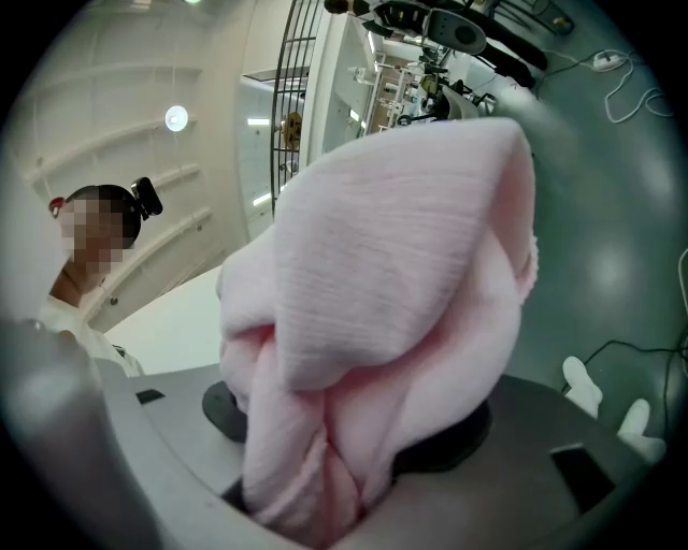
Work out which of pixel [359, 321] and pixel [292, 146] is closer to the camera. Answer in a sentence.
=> That would be pixel [359, 321].
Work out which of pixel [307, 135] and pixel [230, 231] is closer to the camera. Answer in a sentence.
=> That would be pixel [307, 135].
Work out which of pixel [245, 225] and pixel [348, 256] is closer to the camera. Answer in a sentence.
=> That would be pixel [348, 256].
